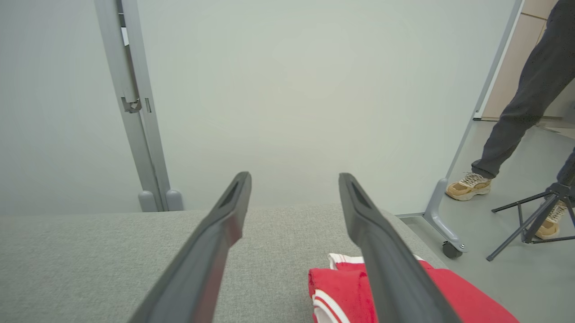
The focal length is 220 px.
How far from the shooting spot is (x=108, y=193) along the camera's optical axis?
2.020ft

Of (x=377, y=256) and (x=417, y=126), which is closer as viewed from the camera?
(x=377, y=256)

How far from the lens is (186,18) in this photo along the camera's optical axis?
47.9 cm

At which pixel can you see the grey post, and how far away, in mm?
(129, 99), 528 mm

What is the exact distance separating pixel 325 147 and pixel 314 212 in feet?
1.015

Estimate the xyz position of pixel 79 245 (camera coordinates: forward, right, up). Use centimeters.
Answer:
(28.7, -27.9, -11.4)

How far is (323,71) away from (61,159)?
720 mm

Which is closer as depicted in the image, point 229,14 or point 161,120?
point 229,14

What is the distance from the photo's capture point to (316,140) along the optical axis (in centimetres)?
65.8

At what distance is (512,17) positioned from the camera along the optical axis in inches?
23.35

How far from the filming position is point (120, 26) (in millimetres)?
467

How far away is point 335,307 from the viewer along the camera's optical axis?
176 millimetres

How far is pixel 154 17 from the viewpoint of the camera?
468mm

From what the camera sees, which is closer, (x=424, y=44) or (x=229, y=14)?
(x=229, y=14)

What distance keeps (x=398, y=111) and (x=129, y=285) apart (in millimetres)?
724

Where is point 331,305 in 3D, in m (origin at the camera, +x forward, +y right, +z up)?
(0.176, 0.036, -0.117)

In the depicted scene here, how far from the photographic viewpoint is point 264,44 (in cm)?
52.9

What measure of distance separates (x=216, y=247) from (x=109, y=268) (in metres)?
0.285
